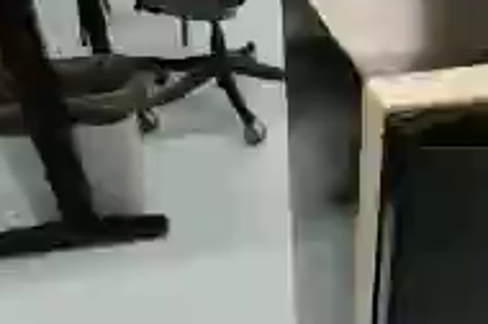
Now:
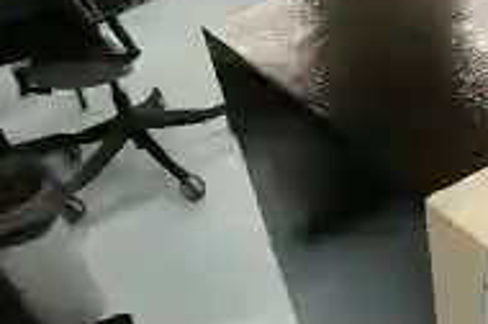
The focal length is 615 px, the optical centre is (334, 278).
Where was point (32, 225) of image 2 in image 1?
[111, 111]
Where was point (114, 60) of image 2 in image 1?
[221, 2]
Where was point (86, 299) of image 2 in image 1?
[134, 192]
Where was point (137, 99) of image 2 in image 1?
[232, 45]
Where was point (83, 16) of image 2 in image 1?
out of view
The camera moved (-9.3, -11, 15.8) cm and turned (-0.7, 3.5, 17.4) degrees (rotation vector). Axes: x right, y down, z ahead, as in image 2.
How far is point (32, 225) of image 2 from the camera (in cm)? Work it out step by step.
In image 1: (111, 111)
Lens distortion: small
Without the rotation = (111, 111) rotated by (0.7, -3.5, -17.4) degrees = (25, 181)
Shift in y = 181 - 225 = -44 px
Pixels from centre = 181 - 278 = -97 px
Depth = (focal length * move down - pixels from centre * move ahead) / shift = (615 * (-11) - (-97) * 15.8) / (-44) = (-6765 - (-1532.6)) / (-44) = -5232.4 / (-44) = 118.9 cm
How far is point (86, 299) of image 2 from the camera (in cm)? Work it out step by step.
In image 1: (134, 192)
Lens distortion: small
Without the rotation = (134, 192) rotated by (0.7, -3.5, -17.4) degrees = (74, 253)
Shift in y = 253 - 299 = -46 px
Pixels from centre = 253 - 278 = -25 px
Depth = (focal length * move down - pixels from centre * move ahead) / shift = (615 * (-11) - (-25) * 15.8) / (-46) = (-6765 - (-395)) / (-46) = -6370 / (-46) = 138.5 cm
